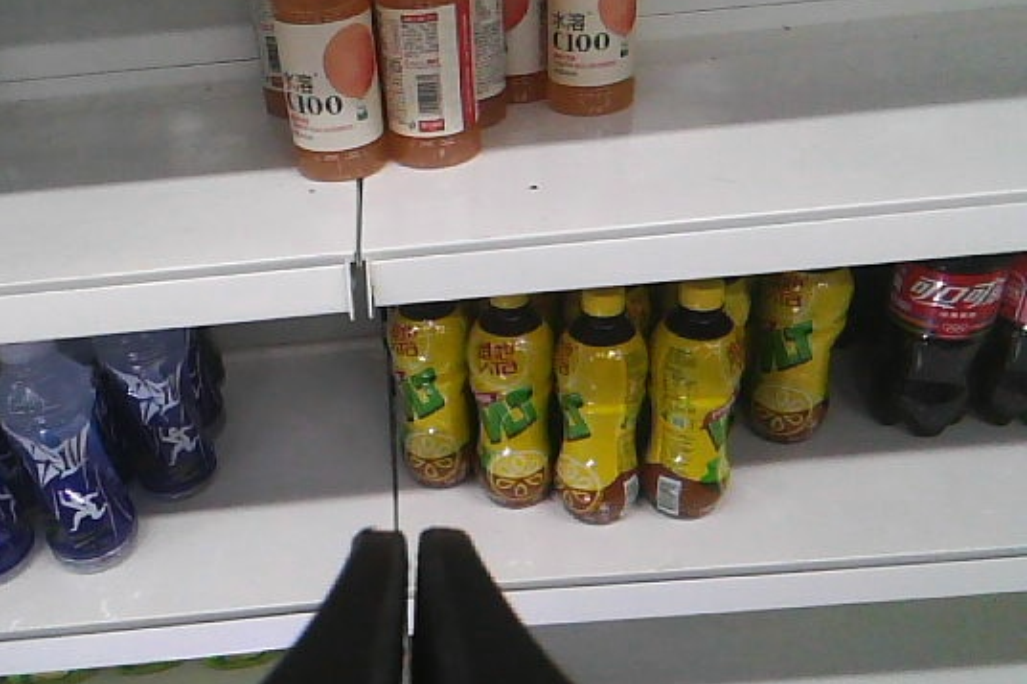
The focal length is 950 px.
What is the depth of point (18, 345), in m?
0.68
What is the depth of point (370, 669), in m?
0.08
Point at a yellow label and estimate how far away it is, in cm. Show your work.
Position in the image: (696, 374)
Edges: (652, 400), (730, 408)
Apparent size = sqrt((730 - 652)^2 + (408 - 400)^2) = 78 px
True size: about 5.5 cm
Distance from the camera = focal length * true size / apparent size = 950 * 5.5 / 78 = 67.0 cm
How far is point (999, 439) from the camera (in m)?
0.81
